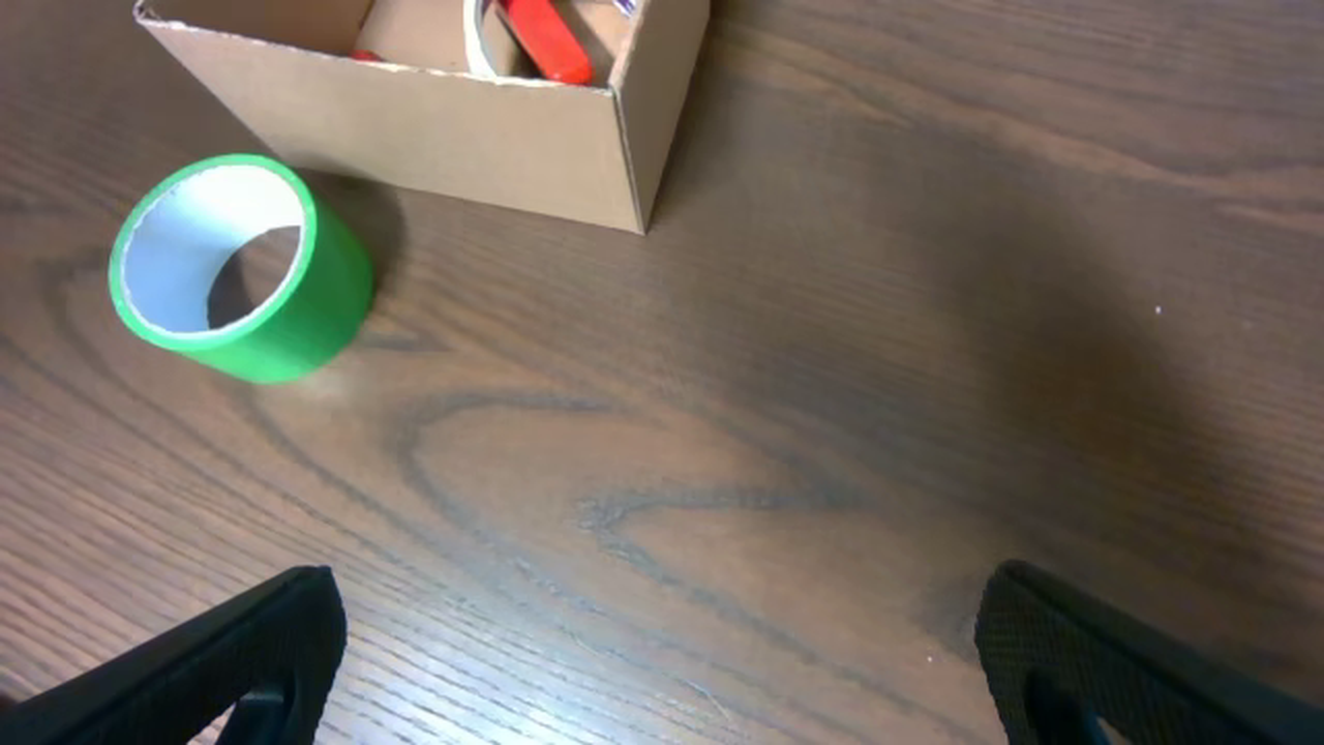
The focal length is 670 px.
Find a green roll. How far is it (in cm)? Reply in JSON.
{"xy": [236, 197], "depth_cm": 30.2}
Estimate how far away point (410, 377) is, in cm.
30.1
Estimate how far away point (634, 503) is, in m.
0.277
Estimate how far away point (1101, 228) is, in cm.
29.8
